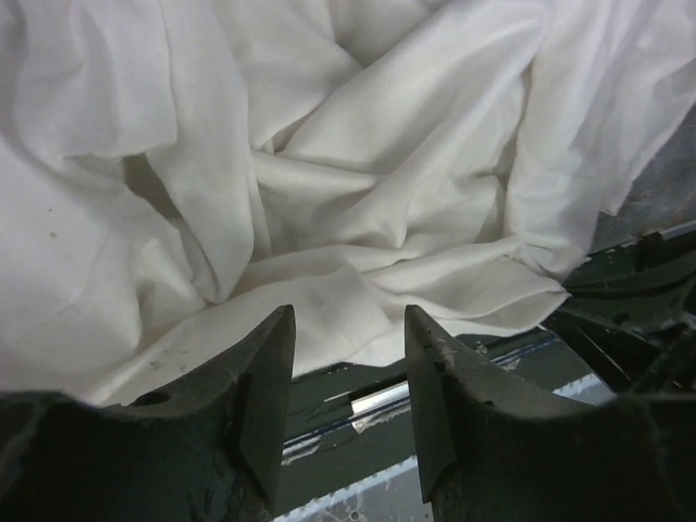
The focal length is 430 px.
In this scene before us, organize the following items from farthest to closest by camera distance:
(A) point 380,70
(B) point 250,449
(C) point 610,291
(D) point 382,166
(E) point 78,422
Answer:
1. (C) point 610,291
2. (D) point 382,166
3. (A) point 380,70
4. (B) point 250,449
5. (E) point 78,422

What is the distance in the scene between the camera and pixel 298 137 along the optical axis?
0.584 ft

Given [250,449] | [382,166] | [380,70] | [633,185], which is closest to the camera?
[250,449]

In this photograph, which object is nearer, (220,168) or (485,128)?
(220,168)

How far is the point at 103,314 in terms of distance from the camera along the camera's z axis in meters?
0.142

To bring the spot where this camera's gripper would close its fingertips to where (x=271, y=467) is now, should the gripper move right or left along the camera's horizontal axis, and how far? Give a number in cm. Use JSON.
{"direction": "left", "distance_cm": 1.9}

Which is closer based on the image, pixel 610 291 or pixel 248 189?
pixel 248 189

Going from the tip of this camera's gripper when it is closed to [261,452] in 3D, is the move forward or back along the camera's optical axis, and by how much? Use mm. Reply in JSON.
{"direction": "back", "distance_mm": 55}

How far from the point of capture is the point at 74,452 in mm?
37

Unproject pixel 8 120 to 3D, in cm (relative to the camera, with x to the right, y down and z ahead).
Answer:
(-9.4, -3.8, 11.4)

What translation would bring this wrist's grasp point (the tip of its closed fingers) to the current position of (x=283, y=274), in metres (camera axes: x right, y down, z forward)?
(-0.030, -0.013, 0.044)

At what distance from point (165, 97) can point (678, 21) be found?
305 millimetres

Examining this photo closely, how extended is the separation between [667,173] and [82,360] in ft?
1.293

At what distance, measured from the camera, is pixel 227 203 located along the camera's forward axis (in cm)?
17.4

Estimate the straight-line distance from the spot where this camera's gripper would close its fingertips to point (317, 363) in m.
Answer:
0.039

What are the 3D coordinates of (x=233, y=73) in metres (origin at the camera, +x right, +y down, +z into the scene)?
(-0.044, -0.068, 0.154)

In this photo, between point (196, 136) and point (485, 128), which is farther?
point (485, 128)

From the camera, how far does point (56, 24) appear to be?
0.123 metres

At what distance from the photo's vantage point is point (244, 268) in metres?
0.187

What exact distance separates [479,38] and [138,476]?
0.170 meters

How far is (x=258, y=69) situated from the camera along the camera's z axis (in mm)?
163

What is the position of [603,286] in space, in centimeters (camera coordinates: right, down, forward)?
(13.8, 1.5, 23.5)

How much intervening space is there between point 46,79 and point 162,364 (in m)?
0.100

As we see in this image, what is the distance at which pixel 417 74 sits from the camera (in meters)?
0.160

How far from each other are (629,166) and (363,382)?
0.794ft

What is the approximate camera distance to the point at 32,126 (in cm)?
11.5

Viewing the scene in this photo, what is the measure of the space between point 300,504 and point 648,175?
0.346 m
